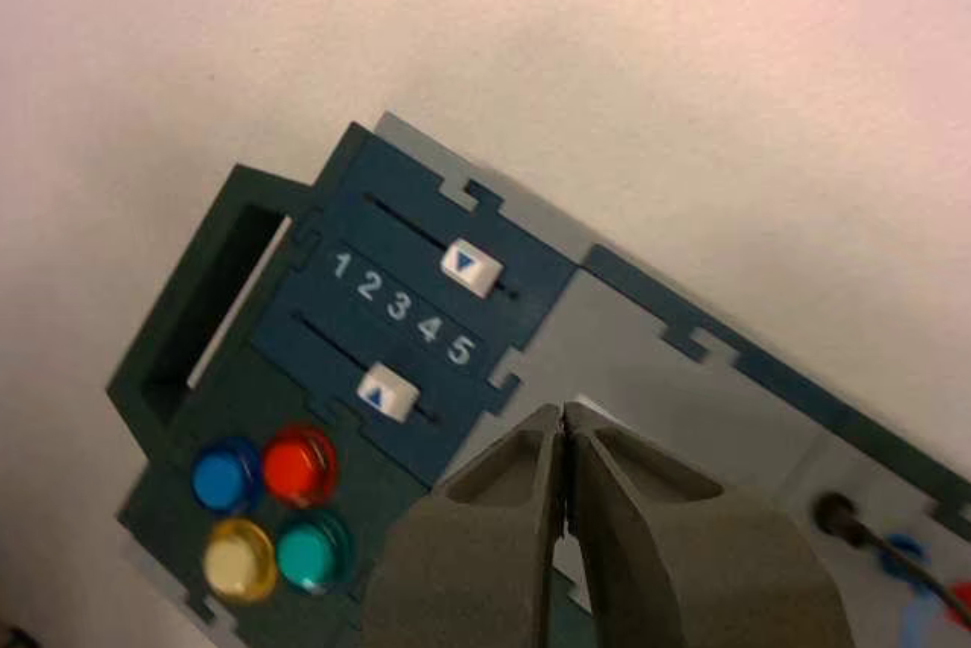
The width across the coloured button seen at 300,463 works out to 0.028 m.
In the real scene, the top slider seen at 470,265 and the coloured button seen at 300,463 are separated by 0.101 m, point to point.
